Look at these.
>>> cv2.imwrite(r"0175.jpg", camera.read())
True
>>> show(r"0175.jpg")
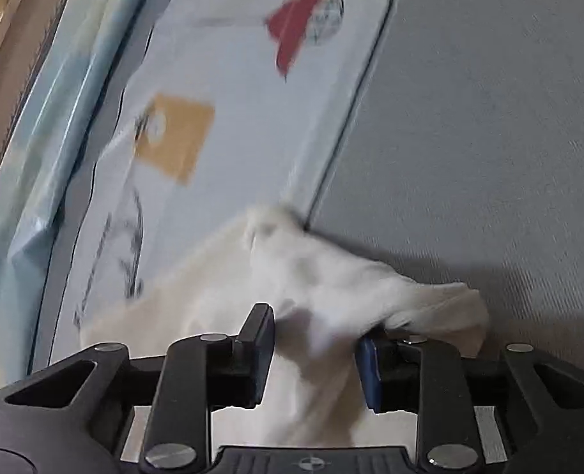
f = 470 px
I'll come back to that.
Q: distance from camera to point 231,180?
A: 289 millimetres
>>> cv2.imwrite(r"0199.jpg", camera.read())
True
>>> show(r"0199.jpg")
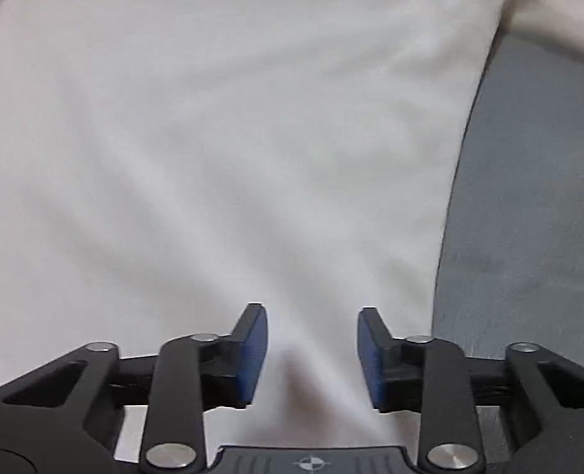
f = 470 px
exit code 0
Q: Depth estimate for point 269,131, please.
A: 258 millimetres
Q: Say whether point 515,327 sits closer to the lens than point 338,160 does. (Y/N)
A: Y
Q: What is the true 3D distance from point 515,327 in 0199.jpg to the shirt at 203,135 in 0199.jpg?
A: 192 millimetres
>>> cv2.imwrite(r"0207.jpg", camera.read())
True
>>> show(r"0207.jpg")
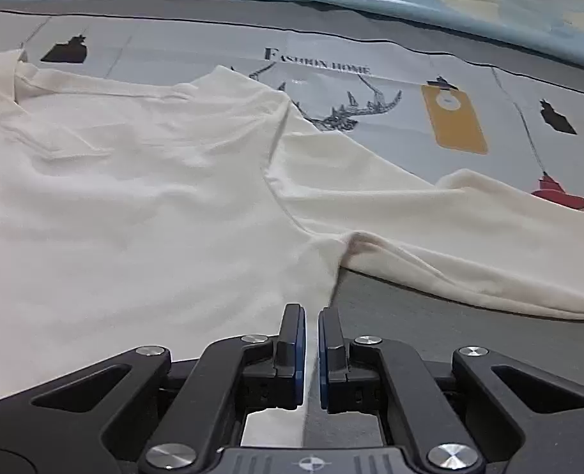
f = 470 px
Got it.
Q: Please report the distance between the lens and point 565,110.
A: 565 millimetres
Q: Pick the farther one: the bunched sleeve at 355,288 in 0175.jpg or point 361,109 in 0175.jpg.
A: Point 361,109 in 0175.jpg
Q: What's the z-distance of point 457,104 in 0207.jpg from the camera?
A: 523 millimetres
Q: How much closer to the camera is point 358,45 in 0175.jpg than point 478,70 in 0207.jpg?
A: 354 millimetres
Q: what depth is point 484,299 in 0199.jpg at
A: 212 millimetres
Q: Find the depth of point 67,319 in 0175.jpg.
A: 472 millimetres
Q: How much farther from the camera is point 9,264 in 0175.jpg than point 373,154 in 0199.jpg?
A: 326 millimetres
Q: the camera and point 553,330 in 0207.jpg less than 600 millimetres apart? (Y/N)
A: Y
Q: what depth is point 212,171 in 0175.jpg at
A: 308 millimetres
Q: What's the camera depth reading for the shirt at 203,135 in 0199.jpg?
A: 262 millimetres
